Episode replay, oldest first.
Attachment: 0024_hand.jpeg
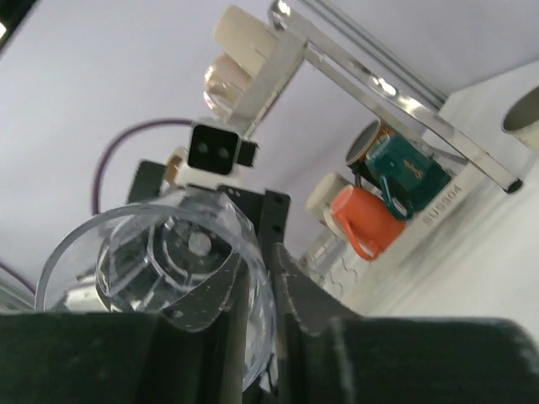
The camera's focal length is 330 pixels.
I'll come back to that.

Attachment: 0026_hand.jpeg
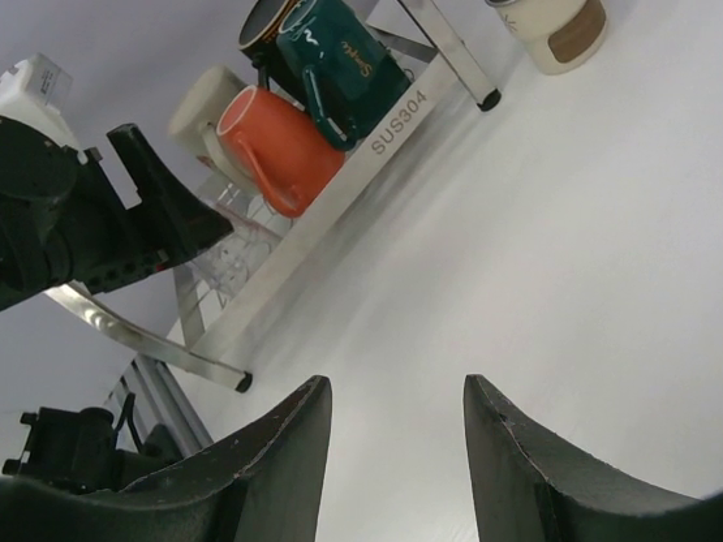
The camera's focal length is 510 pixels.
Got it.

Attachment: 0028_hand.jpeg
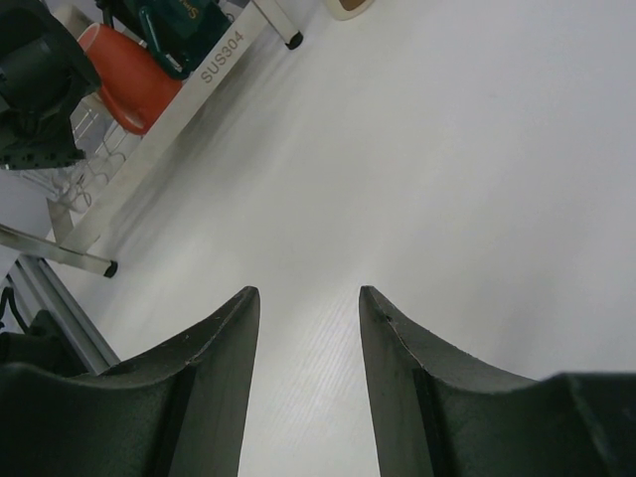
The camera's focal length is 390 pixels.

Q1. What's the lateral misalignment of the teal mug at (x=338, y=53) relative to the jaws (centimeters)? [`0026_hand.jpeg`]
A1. The left/right displacement of the teal mug at (x=338, y=53) relative to the tool tip is 5.6 cm to the left.

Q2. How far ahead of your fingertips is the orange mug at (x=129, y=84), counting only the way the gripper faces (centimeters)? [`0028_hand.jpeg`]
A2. The along-axis distance from the fingertips to the orange mug at (x=129, y=84) works out to 32.4 cm.

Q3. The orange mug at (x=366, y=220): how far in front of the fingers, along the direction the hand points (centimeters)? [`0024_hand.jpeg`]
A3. In the gripper's forward direction, the gap from the tips to the orange mug at (x=366, y=220) measures 23.0 cm.

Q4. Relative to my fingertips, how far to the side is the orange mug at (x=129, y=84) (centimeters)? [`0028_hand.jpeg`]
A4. The side-to-side move that centers the gripper on the orange mug at (x=129, y=84) is 20.2 cm to the left.

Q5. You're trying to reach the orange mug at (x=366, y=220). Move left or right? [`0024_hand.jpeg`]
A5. To grasp the orange mug at (x=366, y=220), the jaws have to slide right.

